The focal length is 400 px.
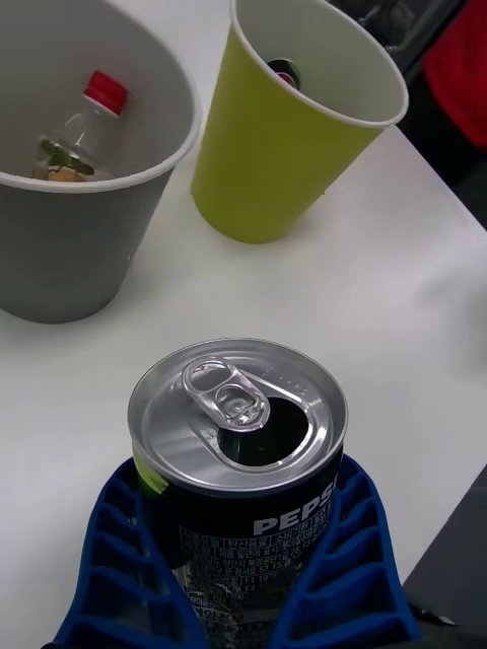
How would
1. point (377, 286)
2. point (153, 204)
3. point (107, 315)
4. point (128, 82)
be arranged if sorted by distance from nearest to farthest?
point (153, 204) → point (128, 82) → point (107, 315) → point (377, 286)

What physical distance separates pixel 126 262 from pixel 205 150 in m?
0.20

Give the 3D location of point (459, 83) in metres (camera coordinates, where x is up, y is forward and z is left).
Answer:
(0.566, 0.919, -0.505)

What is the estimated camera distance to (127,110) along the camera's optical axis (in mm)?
340

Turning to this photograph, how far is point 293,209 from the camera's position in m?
0.50

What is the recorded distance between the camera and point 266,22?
449 millimetres

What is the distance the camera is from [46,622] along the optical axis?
1.016 feet

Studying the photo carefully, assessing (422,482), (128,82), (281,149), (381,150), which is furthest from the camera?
(381,150)

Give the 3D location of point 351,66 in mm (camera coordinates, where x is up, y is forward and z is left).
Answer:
(315, 478, -133)

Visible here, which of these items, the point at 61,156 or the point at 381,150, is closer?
the point at 61,156

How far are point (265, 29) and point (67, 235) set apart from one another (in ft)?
1.20

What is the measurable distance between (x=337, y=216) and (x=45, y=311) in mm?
472

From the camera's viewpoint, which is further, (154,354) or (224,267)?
(224,267)

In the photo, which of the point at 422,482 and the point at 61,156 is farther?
the point at 422,482

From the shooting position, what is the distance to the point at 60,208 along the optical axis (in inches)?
9.28

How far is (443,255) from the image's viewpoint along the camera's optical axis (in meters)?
0.72

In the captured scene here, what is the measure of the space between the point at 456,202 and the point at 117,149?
72.9cm

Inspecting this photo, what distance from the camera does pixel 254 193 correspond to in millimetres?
466

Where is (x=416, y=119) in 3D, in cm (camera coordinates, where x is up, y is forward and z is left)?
(53.4, 101.6, -44.8)

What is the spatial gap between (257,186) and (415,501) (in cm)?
42.1

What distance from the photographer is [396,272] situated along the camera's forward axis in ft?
2.13

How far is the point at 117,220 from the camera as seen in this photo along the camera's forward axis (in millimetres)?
275

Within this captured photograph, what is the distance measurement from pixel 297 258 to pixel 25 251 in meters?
0.38
